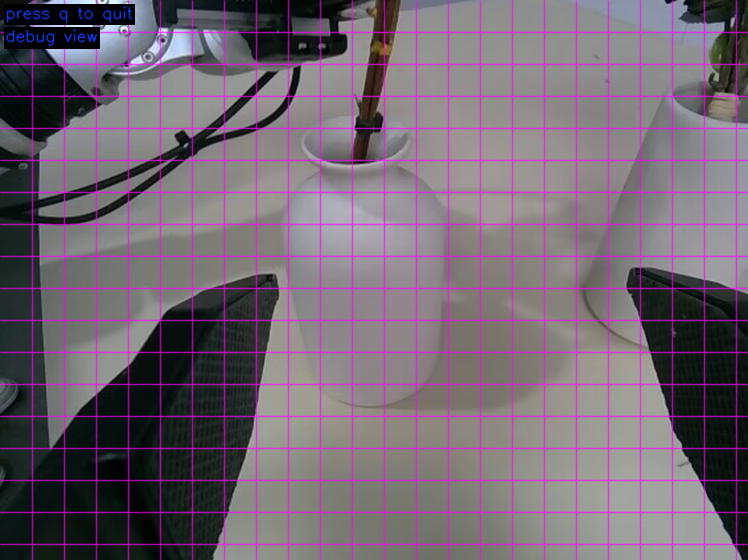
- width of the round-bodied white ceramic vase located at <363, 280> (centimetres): 6.8
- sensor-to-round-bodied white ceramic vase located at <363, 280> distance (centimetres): 20.9
